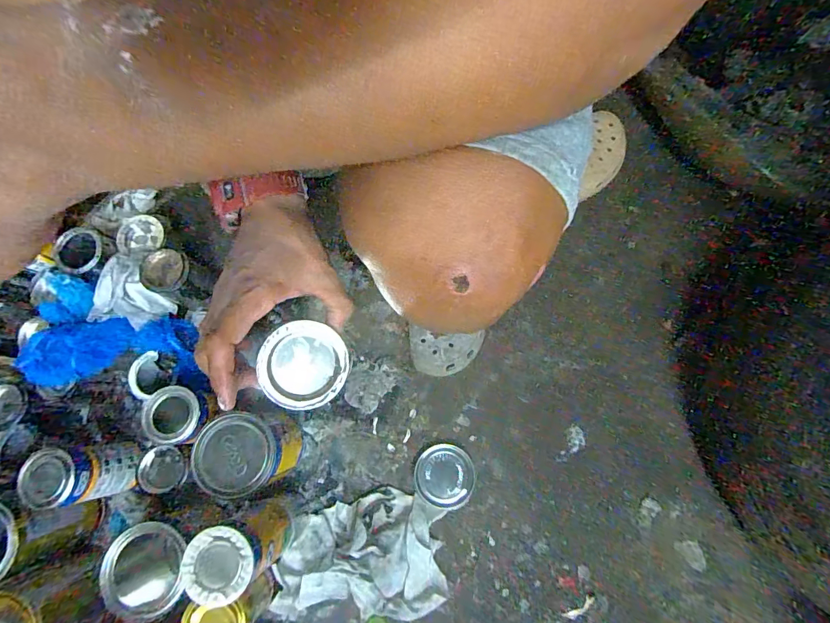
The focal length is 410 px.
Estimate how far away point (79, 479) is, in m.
0.518
